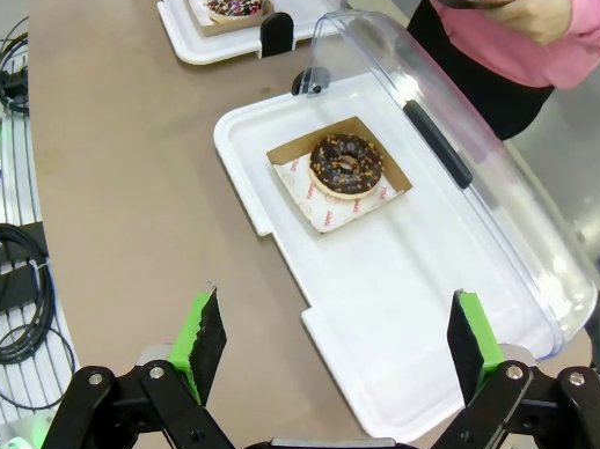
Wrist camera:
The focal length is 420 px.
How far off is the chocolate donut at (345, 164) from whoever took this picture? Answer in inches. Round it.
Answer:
Roughly 21in.
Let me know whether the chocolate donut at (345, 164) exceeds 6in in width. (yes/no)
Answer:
No.
